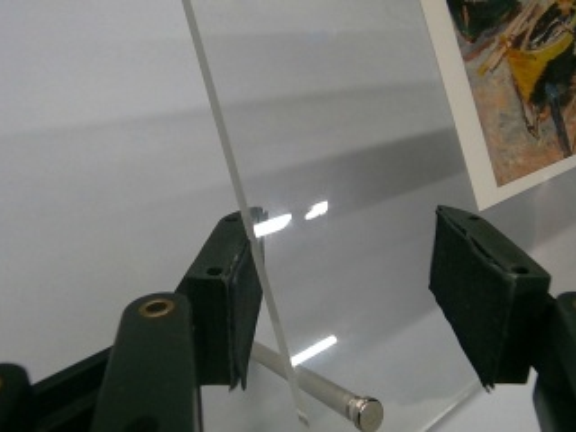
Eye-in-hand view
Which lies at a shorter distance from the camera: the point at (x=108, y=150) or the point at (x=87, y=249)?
point at (x=87, y=249)
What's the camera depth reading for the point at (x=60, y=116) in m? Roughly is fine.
0.20
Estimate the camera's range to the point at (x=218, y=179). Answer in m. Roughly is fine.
0.20
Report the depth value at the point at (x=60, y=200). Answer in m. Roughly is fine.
0.17
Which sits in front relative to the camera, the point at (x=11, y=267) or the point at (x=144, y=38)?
point at (x=11, y=267)
